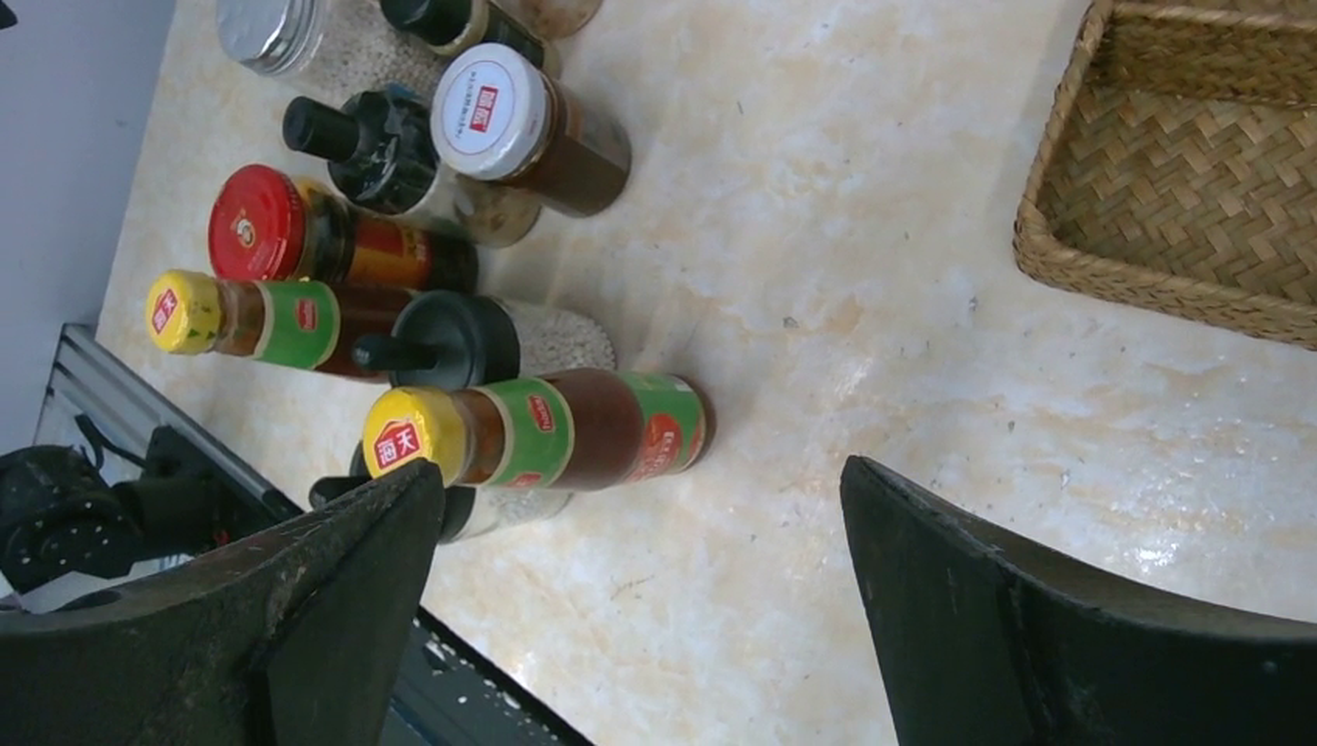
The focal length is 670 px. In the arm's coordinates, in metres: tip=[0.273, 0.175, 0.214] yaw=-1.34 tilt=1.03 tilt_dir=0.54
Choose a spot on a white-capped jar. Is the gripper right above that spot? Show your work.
White-capped jar: at (524, 139)
Spot straight below the gripper: (832, 452)
Offset right in the image: about -0.117 m
Offset up in the image: about 0.141 m
Image right, in the arm's axes = (cos(yaw), sin(yaw)) = (cos(-1.34), sin(-1.34)) = (0.229, -0.973)
Image up, in the arm's axes = (-sin(yaw), cos(yaw)) = (0.973, 0.229)
Move = offset right * image right + offset up * image up = -0.117 * (0.229, -0.973) + 0.141 * (0.973, 0.229) = (0.110, 0.146) m
Target = tip + move = (0.273, 0.175) + (0.110, 0.146) = (0.383, 0.321) m
Length of the move = sqrt(0.110^2 + 0.146^2) = 0.183 m
Lined up (within 0.02 m)? 0.183 >= 0.02, so no
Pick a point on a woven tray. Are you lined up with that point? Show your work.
Woven tray: at (1168, 209)
Spot straight below the gripper: (832, 452)
Offset right in the image: about 0.139 m
Offset up in the image: about 0.101 m
Image right, in the arm's axes = (cos(yaw), sin(yaw)) = (cos(-1.34), sin(-1.34)) = (0.229, -0.973)
Image up, in the arm's axes = (-sin(yaw), cos(yaw)) = (0.973, 0.229)
Move = offset right * image right + offset up * image up = 0.139 * (0.229, -0.973) + 0.101 * (0.973, 0.229) = (0.130, -0.112) m
Target = tip + move = (0.273, 0.175) + (0.130, -0.112) = (0.403, 0.063) m
Length of the move = sqrt(0.130^2 + (-0.112)^2) = 0.172 m
Lined up (within 0.02 m)? 0.172 >= 0.02, so no
